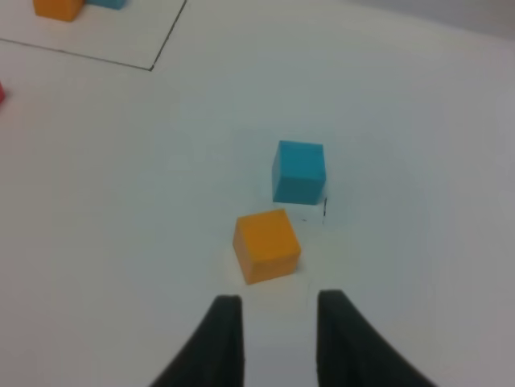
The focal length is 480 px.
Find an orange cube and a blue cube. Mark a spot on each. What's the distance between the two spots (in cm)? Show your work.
Orange cube: pixel (267, 246), depth: about 36.7 cm
Blue cube: pixel (298, 171), depth: about 41.5 cm
Offset in the image plane: about 6.5 cm
Depth offset = 41.5 - 36.7 = 4.8 cm
Total distance = sqrt(offset in the image plane^2 + depth offset^2) = sqrt(6.5^2 + 4.8^2) = 8.1 cm
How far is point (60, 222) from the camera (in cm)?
40.3
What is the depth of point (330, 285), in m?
0.397
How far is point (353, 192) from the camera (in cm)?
46.2
